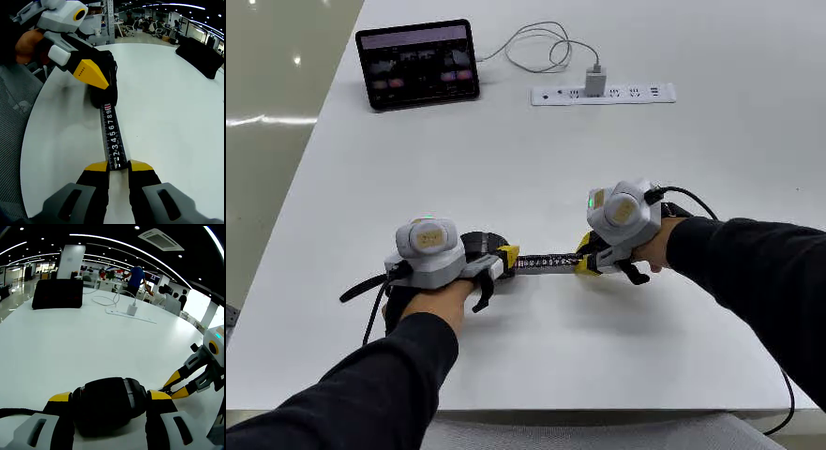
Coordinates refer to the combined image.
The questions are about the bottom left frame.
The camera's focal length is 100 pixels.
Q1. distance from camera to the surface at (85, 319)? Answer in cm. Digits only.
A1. 33

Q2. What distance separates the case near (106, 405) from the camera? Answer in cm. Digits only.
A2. 7

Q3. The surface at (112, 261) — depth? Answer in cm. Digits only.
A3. 511

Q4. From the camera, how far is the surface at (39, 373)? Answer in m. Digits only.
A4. 0.14

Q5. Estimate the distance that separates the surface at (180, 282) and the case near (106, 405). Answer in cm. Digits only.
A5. 729

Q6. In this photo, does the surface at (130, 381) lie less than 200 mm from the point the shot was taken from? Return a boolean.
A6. true

